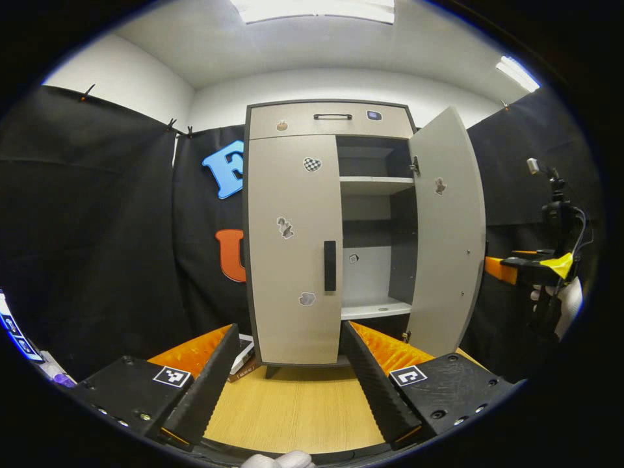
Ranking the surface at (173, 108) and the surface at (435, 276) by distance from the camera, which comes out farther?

surface at (173, 108)

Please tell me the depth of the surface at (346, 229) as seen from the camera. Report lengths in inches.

32.2

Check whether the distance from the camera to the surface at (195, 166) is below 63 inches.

Yep

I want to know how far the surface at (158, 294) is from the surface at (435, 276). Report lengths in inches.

42.7

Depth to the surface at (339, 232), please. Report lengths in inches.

20.2

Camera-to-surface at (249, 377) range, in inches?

21.9

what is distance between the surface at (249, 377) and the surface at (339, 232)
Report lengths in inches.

26.1

